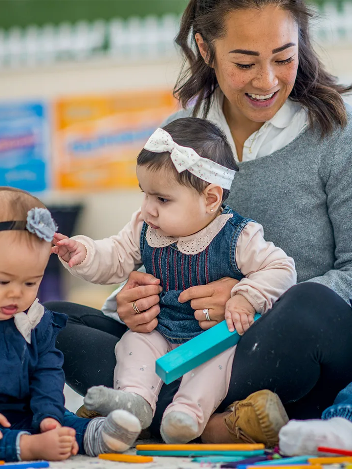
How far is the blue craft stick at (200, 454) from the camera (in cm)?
191.9
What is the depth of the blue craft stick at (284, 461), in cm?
182.2
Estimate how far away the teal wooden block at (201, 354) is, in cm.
197.7
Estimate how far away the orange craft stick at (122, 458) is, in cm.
189.1
